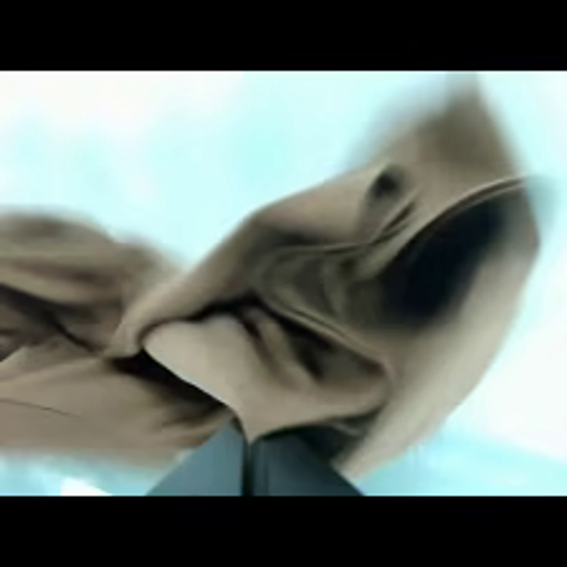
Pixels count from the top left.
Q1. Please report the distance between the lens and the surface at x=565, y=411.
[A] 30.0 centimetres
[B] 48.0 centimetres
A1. [A]

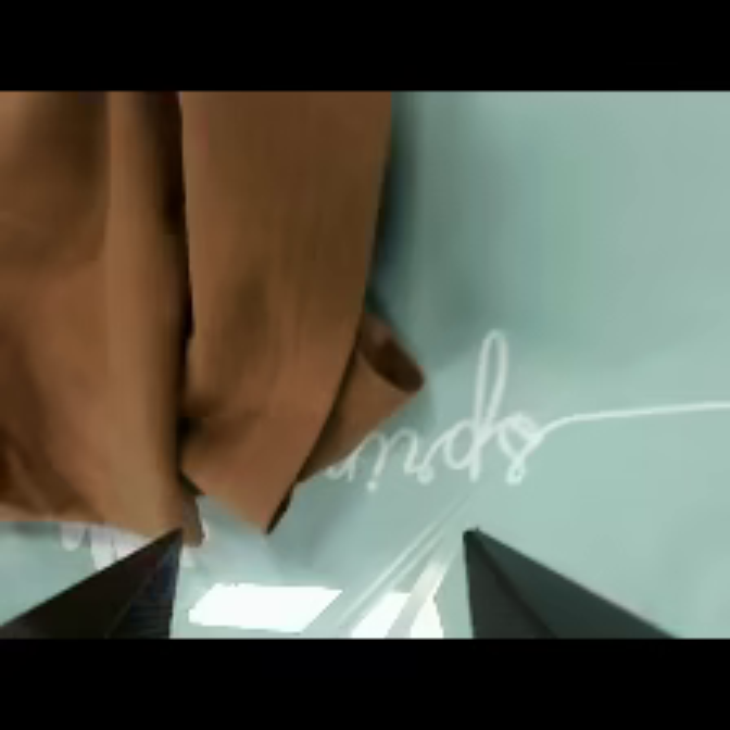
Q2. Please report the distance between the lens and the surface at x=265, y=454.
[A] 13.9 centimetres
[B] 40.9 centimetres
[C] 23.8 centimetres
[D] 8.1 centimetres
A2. [C]

